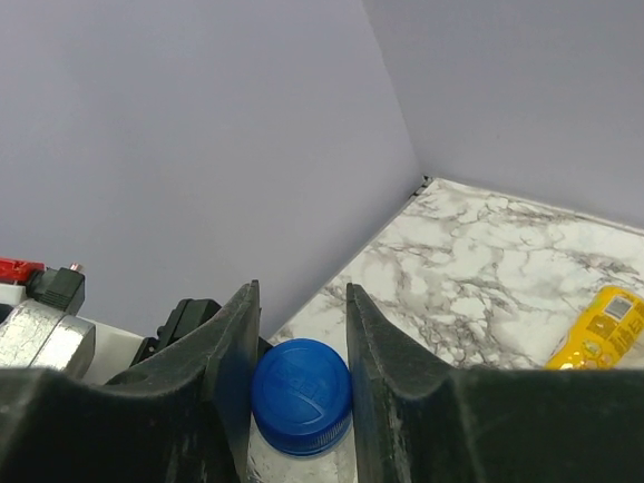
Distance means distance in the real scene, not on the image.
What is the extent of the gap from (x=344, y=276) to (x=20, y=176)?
1.836 ft

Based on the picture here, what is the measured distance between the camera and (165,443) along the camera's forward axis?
0.062 m

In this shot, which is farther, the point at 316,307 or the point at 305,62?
the point at 316,307

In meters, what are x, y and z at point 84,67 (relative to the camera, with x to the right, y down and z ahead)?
(-0.301, -0.221, 0.547)

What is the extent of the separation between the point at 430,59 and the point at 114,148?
21.35 inches

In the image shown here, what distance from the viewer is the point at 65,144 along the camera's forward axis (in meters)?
0.560

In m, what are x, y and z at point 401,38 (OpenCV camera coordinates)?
(0.143, -0.366, 0.778)

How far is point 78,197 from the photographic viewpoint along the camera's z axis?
58.9 centimetres

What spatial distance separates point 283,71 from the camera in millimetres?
720

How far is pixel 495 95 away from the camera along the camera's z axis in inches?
28.32

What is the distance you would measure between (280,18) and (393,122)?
33.0cm

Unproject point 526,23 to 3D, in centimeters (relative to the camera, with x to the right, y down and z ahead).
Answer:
(28.5, -30.4, 59.9)

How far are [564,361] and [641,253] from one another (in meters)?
0.258

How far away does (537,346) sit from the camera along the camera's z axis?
24.37 inches

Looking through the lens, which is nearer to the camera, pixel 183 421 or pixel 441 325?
pixel 183 421

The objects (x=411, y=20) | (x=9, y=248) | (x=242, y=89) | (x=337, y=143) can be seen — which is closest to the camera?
(x=9, y=248)

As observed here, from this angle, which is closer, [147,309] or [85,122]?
[85,122]

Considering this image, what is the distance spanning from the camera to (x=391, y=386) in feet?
0.216

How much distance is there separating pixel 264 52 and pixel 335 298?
0.454 meters

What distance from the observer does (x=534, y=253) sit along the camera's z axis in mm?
733

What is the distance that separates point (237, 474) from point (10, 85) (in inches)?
22.89

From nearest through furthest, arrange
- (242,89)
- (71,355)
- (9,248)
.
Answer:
(71,355) → (9,248) → (242,89)

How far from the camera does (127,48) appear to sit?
22.45 inches
